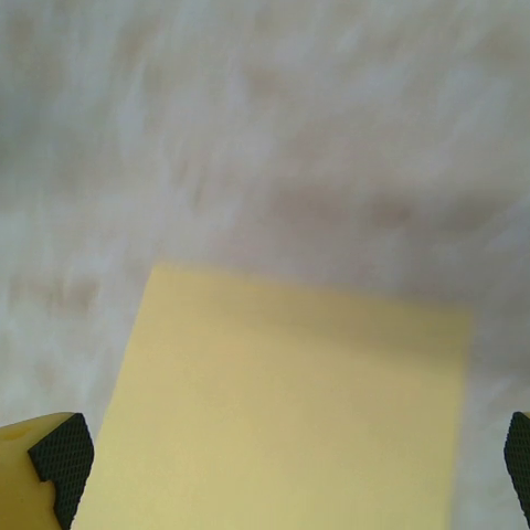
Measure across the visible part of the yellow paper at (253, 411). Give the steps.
Real size: about 19.6 cm
Opposite edges: (113, 396), (458, 435)
Apparent size = sqrt((458 - 113)^2 + (435 - 396)^2) = 347 px
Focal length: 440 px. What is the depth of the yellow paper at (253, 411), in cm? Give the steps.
Depth = focal length * real size / apparent size = 440 * 19.6 / 347 = 24.9 cm
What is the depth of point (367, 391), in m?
0.228
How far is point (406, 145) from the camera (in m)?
0.266
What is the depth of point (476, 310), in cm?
22.7
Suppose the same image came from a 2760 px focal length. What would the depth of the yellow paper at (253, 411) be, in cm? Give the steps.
Depth = focal length * real size / apparent size = 2760 * 19.6 / 347 = 155.9 cm
